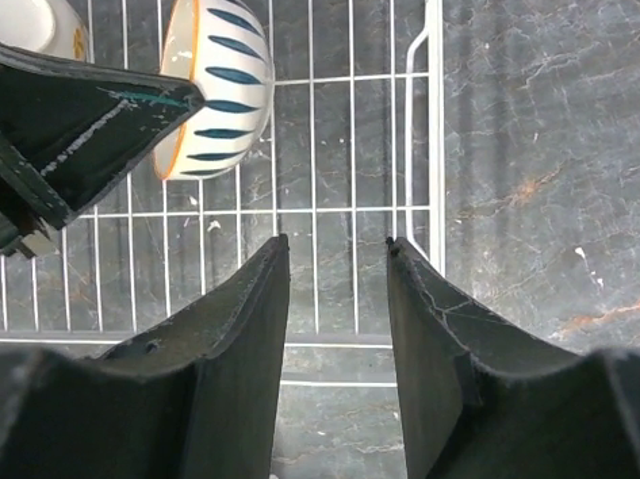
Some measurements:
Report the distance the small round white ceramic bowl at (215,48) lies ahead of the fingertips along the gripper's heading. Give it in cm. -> About 13.4 centimeters along the axis.
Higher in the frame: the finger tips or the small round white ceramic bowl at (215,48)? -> In the frame, the small round white ceramic bowl at (215,48) appears higher than the finger tips.
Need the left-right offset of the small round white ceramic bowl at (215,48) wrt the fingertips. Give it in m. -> For the small round white ceramic bowl at (215,48): 0.059 meters to the left.
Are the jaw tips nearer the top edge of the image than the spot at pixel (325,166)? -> No.
